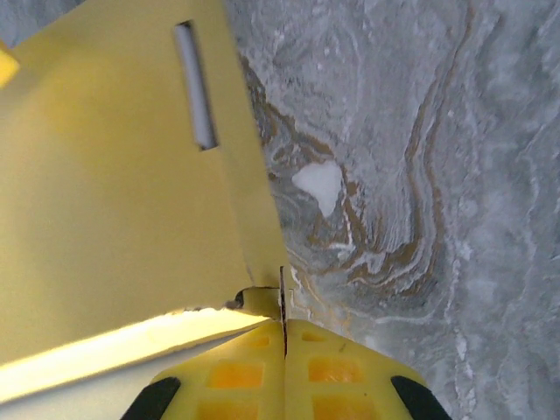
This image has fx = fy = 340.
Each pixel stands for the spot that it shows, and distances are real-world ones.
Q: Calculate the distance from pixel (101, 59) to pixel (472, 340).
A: Approx. 20.3 cm.
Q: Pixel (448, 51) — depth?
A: Approx. 12.5 cm.
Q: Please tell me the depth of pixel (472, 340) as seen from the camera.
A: Approx. 11.9 cm.
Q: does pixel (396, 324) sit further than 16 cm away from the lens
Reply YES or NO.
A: NO.
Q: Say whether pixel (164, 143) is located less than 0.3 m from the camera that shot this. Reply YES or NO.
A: YES.
